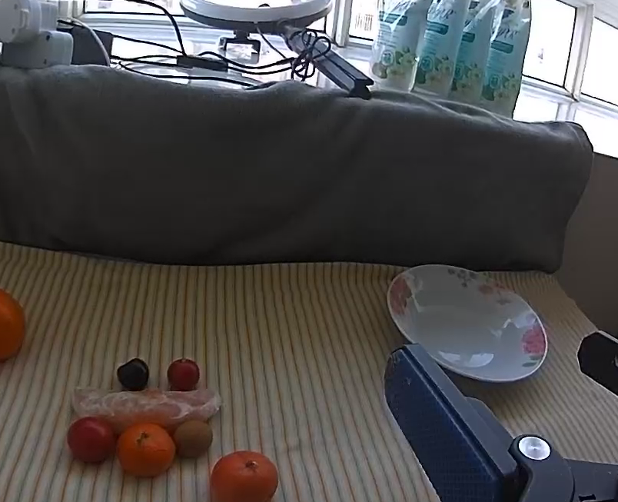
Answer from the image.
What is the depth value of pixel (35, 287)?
0.390 metres
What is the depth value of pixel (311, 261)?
0.518 metres
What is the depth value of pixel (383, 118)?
0.460 metres
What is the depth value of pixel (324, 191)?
0.480 metres
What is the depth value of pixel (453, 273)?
0.522 metres
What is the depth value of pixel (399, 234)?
0.532 metres
